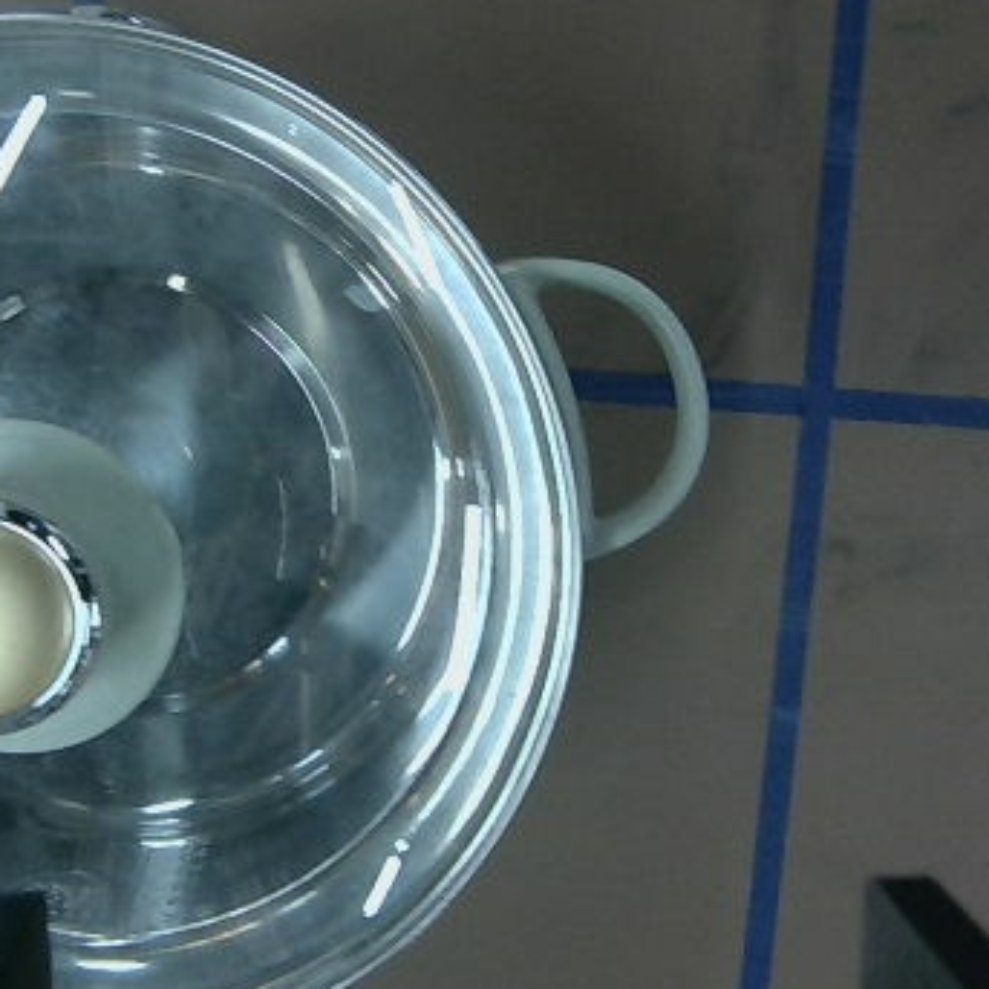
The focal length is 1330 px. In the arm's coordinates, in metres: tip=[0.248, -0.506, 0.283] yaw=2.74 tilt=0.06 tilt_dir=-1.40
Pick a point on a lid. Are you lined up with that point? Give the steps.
Lid: pixel (73, 229)
Going straight down, the gripper lands at: (422, 630)
Gap right in the picture ≈ -0.087 m
Gap up in the picture ≈ 0.103 m
Picture right, in the arm's axes = (cos(yaw), sin(yaw)) = (cos(2.74), sin(2.74)) = (-0.920, 0.391)
Picture up, in the arm's axes = (-sin(yaw), cos(yaw)) = (-0.391, -0.920)
Move = gap right × picture right + gap up × picture up = -0.087 × (-0.920, 0.391) + 0.103 × (-0.391, -0.920) = (0.040, -0.129) m
Goal = tip + move = (0.248, -0.506) + (0.040, -0.129) = (0.288, -0.635) m
Length of the move = √(0.040² + (-0.129)²) = 0.135 m
Lined up (within 0.02 m)? 0.135 ≥ 0.02, so no
